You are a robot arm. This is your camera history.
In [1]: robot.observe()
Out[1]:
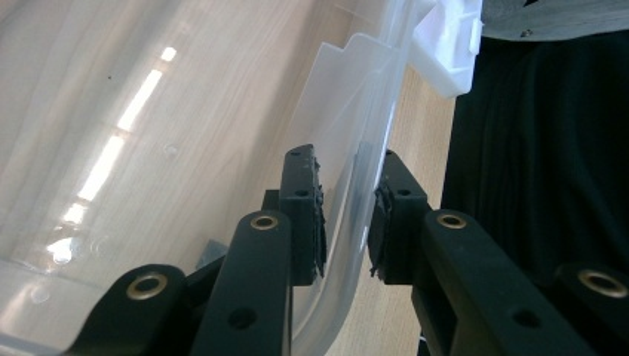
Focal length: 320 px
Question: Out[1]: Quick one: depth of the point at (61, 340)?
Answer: Approx. 13.3 centimetres

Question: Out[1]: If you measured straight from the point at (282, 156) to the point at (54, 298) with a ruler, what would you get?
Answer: Approx. 12.2 centimetres

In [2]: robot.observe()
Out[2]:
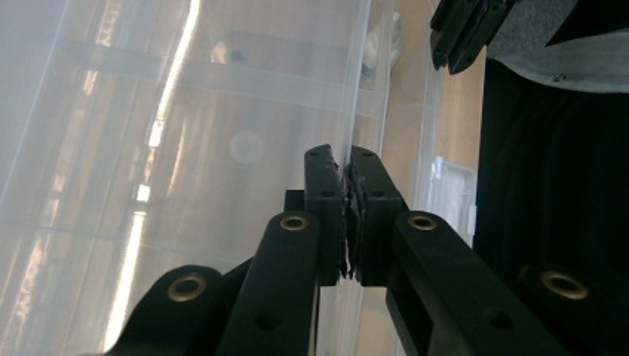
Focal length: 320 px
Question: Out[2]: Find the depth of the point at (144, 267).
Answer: Approx. 20.6 centimetres

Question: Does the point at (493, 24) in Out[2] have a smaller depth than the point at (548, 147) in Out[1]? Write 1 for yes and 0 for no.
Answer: 1

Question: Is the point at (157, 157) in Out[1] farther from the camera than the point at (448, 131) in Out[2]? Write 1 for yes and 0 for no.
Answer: 0

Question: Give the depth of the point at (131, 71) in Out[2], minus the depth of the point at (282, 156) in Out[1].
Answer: 4.0 centimetres

